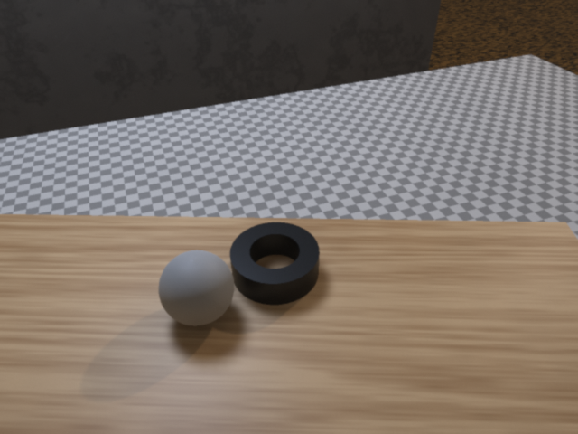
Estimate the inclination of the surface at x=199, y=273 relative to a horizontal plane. 25 degrees
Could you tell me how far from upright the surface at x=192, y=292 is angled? 40 degrees
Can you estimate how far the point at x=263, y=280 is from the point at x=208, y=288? 4 centimeters
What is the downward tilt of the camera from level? 39 degrees
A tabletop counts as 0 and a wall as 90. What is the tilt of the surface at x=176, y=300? 64 degrees
